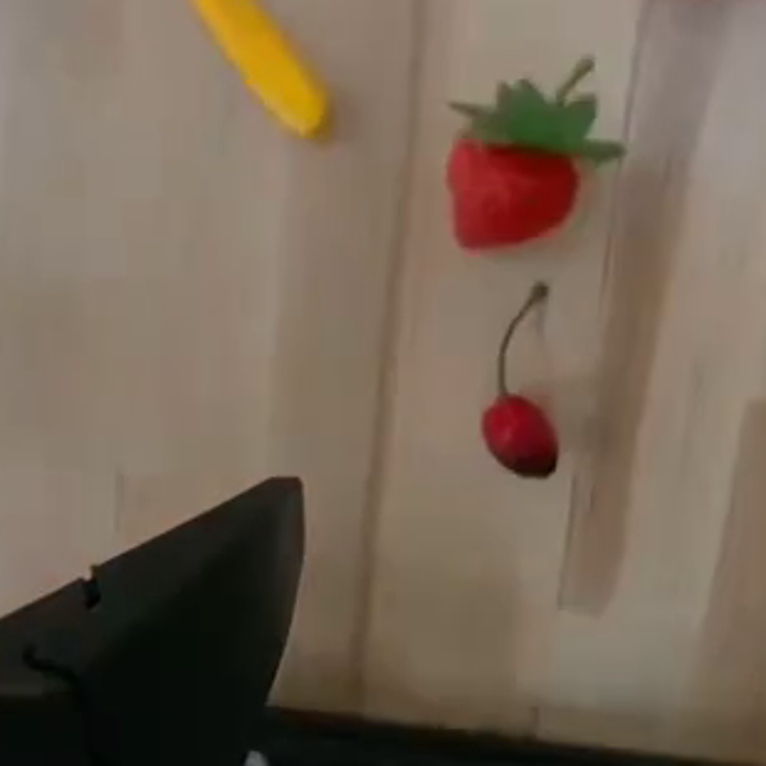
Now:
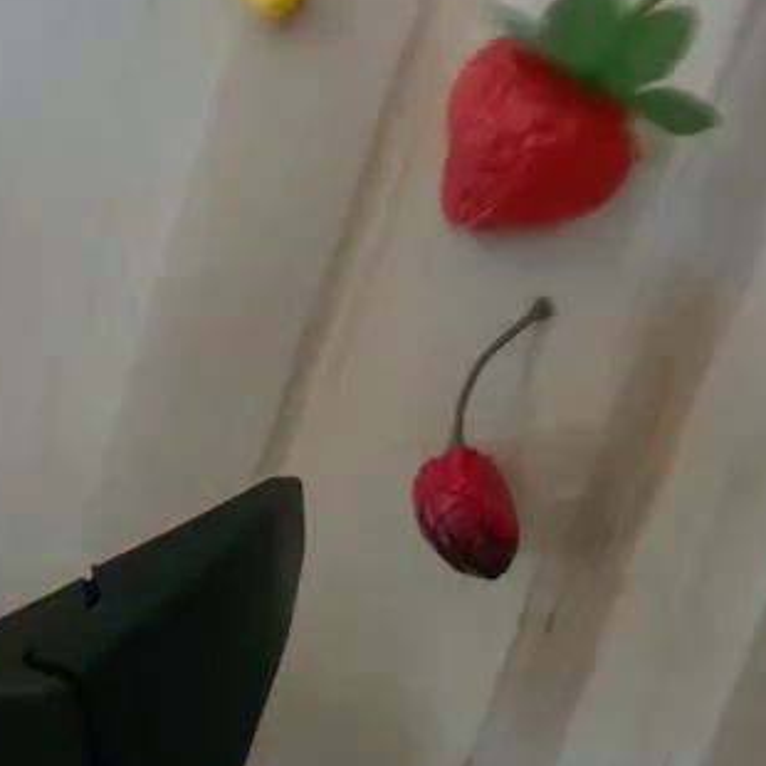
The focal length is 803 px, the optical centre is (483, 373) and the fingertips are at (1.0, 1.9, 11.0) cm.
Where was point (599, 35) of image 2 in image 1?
[538, 124]
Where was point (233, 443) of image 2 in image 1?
[352, 418]
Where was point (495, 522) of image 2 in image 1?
[539, 441]
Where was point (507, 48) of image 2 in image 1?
[480, 145]
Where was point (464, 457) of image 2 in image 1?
[510, 402]
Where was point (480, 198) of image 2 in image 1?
[482, 236]
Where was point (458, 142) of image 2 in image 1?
[459, 203]
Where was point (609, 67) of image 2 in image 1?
[549, 140]
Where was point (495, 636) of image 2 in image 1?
[556, 515]
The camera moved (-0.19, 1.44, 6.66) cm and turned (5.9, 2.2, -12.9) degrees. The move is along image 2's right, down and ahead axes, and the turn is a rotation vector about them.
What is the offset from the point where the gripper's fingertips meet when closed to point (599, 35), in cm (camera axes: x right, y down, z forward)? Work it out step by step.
Match in image 1: (538, 124)
Lens distortion: small
Corrected for the turn = (538, 124) rotated by (-5.9, -2.2, 12.9) degrees = (550, 227)
Disparity in y = 227 - 35 = 192 px
Pixels from centre = 227 - 373 = -146 px
Depth = (focal length * move down - pixels from centre * move ahead) / disparity = (803 * 1.44 - (-146) * 6.66) / 192 = (1156.32 - (-972.36)) / 192 = 2128.68 / 192 = 11.1 cm
Right of the camera = (x - centre x) * depth / focal length = (599 - 483) * 11.1 / 803 = 1.6 cm
Down from the camera = (y - centre y) * depth / focal length = (35 - 373) * 11.1 / 803 = -4.7 cm
From the fingertips = (right, down, depth) - fingertips = (1.6, -4.7, 11.1) - (1.0, 1.9, 11.0) = (0.6, -6.6, 0.1) cm
Between the fingers? no
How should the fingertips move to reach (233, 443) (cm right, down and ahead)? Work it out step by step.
Match in image 1: (352, 418)
Lens distortion: small
Corrected for the turn = (352, 418) rotated by (-5.9, -2.2, 12.9) degrees = (303, 467)
Disparity in x = 303 - 233 = 70 px
Pixels from centre = 303 - 483 = -180 px
Depth = (focal length * move right - pixels from centre * move ahead) / disparity = (803 * (-0.19) - (-180) * 6.66) / 70 = (-152.57 - (-1198.8)) / 70 = 1046.23 / 70 = 14.9 cm
Right of the camera = (x - centre x) * depth / focal length = (233 - 483) * 14.9 / 803 = -4.6 cm
Down from the camera = (y - centre y) * depth / focal length = (443 - 373) * 14.9 / 803 = 1.3 cm
From the fingertips = (right, down, depth) - fingertips = (-4.6, 1.3, 14.9) - (1.0, 1.9, 11.0) = (-5.6, -0.6, 3.9) cm
Between the fingers? no
